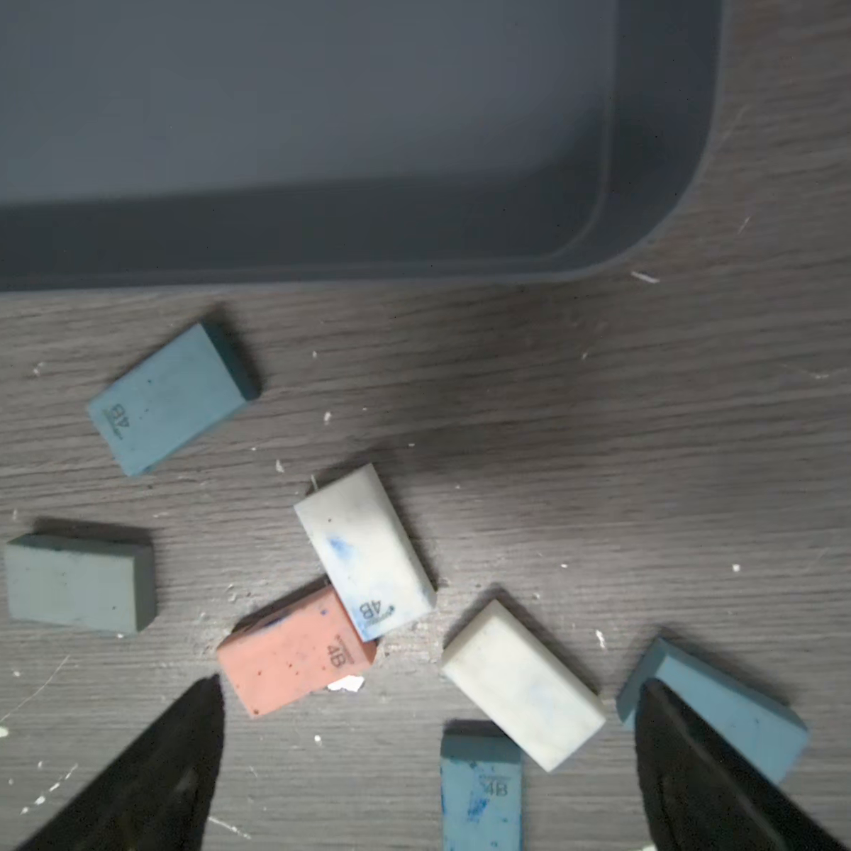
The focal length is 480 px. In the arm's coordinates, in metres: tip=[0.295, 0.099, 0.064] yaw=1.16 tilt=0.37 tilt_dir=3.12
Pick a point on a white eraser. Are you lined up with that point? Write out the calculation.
White eraser: pixel (501, 666)
Spot straight below the gripper: (466, 584)
Gap right in the image ≈ 0.011 m
Gap up in the image ≈ -0.019 m
Image right, in the arm's axes = (cos(yaw), sin(yaw)) = (cos(1.16), sin(1.16)) = (0.399, 0.917)
Image up, in the arm's axes = (-sin(yaw), cos(yaw)) = (-0.917, 0.399)
Move = gap right * image right + gap up * image up = 0.011 * (0.399, 0.917) + (-0.019) * (-0.917, 0.399) = (0.022, 0.003) m
New position = tip + move = (0.295, 0.099) + (0.022, 0.003) = (0.317, 0.102) m
Distance to move = sqrt(0.022^2 + 0.003^2) = 0.022 m
Lined up (within 0.02 m)? 0.022 >= 0.02, so no
